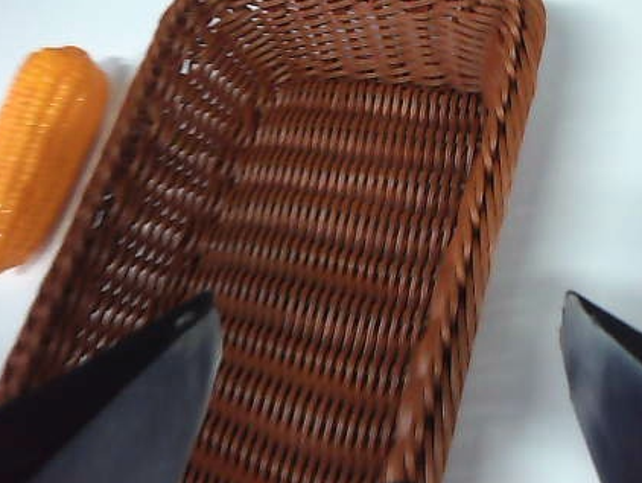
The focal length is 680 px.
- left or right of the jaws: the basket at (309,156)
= left
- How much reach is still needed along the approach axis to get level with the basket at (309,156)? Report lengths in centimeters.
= 22.7
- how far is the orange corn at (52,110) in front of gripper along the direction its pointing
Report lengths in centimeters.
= 26.3
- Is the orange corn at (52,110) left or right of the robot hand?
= left
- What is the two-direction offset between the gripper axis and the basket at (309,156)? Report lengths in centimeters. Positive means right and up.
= (-4.3, -4.8)
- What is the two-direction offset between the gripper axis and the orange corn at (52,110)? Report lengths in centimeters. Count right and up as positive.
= (-19.1, -3.3)
